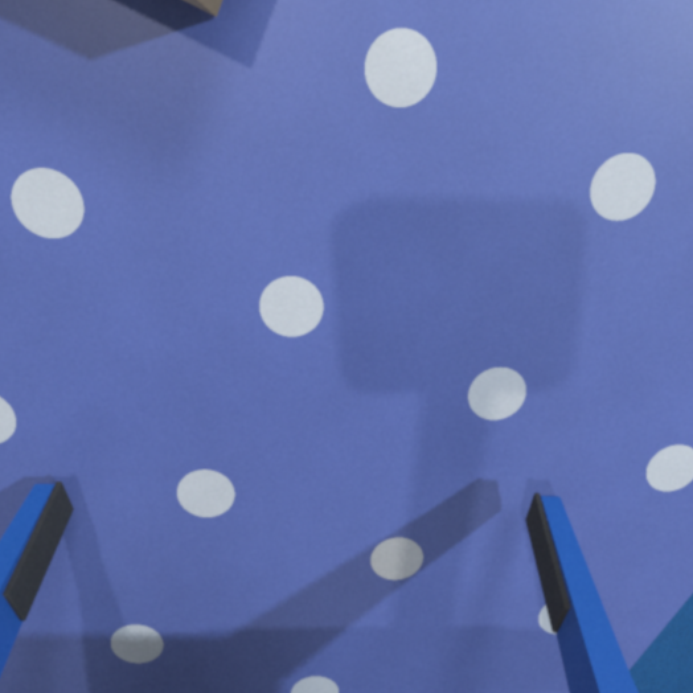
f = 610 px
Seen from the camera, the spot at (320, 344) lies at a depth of 129 mm.
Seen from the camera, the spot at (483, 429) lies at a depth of 139 mm.
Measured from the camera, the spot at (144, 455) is 137 mm away.
